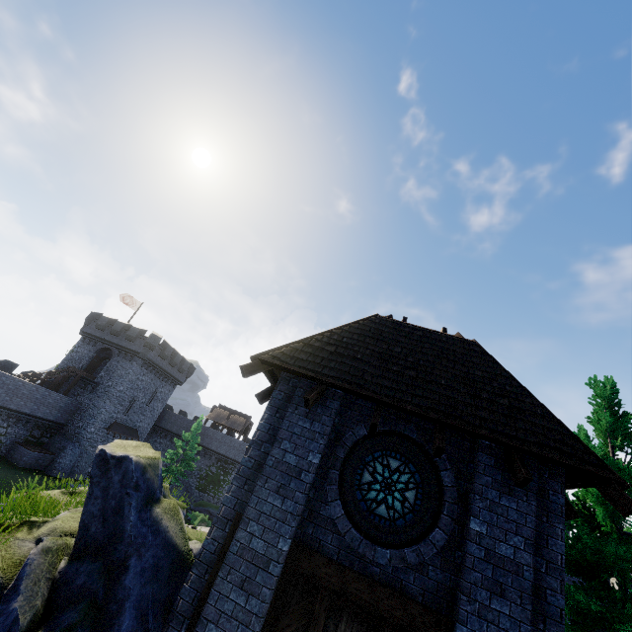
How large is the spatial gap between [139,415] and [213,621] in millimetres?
42589

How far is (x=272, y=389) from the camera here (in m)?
8.45

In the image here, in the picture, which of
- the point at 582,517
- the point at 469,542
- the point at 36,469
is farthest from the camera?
the point at 36,469

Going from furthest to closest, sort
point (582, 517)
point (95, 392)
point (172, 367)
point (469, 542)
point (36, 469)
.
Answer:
point (172, 367)
point (95, 392)
point (36, 469)
point (582, 517)
point (469, 542)

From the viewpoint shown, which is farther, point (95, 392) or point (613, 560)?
point (95, 392)

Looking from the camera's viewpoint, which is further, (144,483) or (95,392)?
(95,392)

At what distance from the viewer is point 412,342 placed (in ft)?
28.4

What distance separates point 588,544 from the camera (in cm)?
705

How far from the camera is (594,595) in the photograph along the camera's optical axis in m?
7.30

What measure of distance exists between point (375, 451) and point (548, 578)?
129 inches

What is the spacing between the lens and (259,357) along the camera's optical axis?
7.14 m

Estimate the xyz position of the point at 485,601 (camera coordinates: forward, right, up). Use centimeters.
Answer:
(495, 265, -448)

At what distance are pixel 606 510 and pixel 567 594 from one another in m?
2.15

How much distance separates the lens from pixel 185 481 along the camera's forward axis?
44.1m

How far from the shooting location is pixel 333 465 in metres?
6.40

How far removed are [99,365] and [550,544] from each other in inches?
1886

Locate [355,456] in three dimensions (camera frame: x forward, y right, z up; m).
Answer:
(6.57, 0.83, -2.92)

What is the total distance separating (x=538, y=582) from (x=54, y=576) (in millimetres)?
8195

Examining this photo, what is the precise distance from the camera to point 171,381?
45188 millimetres

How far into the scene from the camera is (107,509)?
6246 mm

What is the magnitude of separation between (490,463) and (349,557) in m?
3.10

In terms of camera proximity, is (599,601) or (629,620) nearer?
(629,620)

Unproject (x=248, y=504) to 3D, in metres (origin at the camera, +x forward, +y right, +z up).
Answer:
(5.98, -1.28, -3.56)
